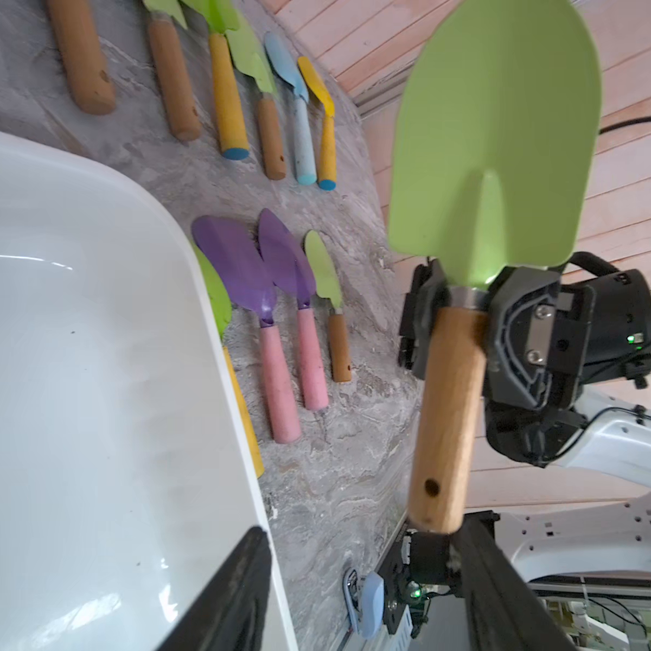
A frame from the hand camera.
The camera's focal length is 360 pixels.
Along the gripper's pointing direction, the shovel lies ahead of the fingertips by 8.4cm.
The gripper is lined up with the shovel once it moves 4.7cm to the right and 7.7cm up.
